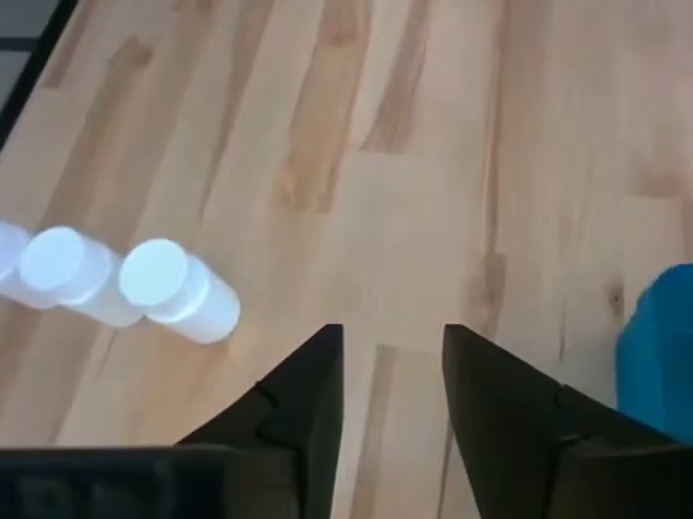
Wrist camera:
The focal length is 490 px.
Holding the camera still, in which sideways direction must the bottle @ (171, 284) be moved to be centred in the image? right
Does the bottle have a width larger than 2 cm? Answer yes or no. Yes.
